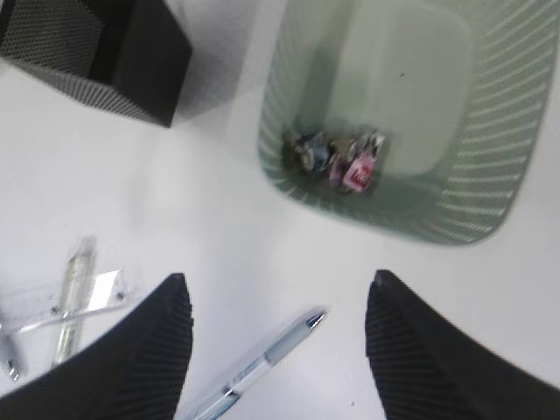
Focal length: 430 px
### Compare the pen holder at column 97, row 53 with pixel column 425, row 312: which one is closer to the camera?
Pixel column 425, row 312

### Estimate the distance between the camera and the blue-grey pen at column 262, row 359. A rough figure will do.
315 mm

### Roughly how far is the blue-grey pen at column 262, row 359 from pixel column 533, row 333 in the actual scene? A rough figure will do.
200 mm

